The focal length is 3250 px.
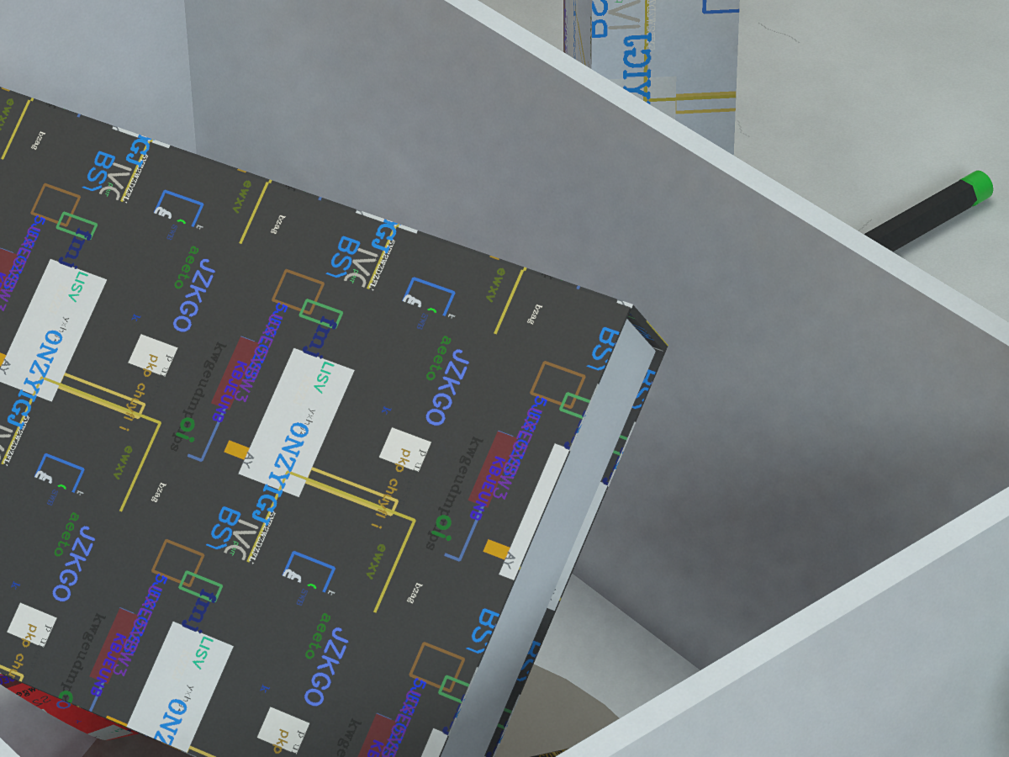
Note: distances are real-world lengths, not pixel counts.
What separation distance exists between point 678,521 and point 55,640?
203 mm

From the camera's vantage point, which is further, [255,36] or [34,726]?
[255,36]

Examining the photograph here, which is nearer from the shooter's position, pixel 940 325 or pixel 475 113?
pixel 940 325

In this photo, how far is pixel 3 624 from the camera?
752 mm

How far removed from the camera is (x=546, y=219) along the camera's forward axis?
0.873 meters

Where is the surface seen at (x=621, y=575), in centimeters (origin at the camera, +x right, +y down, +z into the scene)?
(3.3, 5.6, 91.6)

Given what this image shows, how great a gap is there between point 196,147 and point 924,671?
38.7cm

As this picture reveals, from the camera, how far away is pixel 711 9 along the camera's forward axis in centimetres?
88.7

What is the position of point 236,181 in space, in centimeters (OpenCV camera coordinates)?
(-6.3, -4.7, 76.7)

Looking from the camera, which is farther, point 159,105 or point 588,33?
point 159,105

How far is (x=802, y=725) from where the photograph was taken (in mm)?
679

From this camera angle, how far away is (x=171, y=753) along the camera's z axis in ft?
2.820

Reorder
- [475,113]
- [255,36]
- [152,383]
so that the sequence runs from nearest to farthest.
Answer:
[152,383], [475,113], [255,36]

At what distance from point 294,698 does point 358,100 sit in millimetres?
250

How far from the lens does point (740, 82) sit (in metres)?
1.154

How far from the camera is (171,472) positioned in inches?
29.54

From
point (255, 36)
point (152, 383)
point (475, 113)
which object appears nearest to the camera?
point (152, 383)

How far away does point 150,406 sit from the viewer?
75.7 centimetres

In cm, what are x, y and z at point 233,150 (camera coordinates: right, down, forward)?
(-8.3, -7.0, 99.5)

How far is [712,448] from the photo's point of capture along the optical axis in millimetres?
854

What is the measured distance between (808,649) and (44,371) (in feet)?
0.678

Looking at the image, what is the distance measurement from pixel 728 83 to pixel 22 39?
0.208m

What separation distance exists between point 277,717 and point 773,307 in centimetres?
17.1
